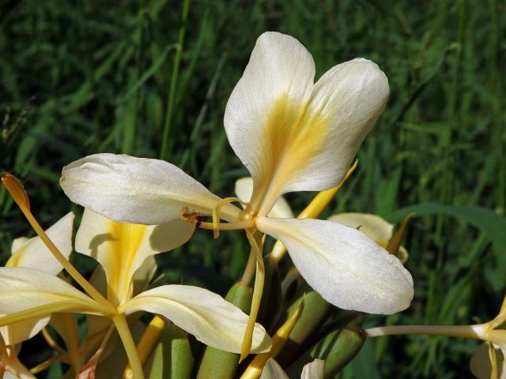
> Estimate the distance between the camera and the white ginger lily flower at x=278, y=165. (Unit: metres)
Approx. 0.308 m
> Give the 3D distance separating the surface at x=319, y=241 and the white ginger lily flower at x=278, y=165. (Unit: metres)
Approx. 0.026 m
> How far does the camera sit from the surface at x=130, y=187? (Unit: metres)
Approx. 0.289 m
> Give the 3D distance separating the surface at x=263, y=58 and the surface at x=130, y=187. (Unit: metres)
Approx. 0.045 m
